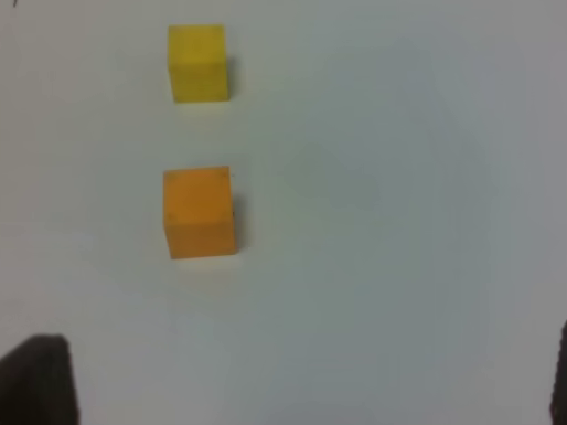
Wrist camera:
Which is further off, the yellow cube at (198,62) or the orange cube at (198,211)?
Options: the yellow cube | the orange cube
the yellow cube
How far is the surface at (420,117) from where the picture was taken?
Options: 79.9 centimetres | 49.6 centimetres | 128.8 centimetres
49.6 centimetres
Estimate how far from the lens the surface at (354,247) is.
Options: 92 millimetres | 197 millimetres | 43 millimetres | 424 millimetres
424 millimetres
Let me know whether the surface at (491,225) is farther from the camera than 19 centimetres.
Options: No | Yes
Yes
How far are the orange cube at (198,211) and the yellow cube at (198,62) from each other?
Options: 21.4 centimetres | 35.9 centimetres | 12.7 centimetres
12.7 centimetres
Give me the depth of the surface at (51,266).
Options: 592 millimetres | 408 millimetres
408 millimetres
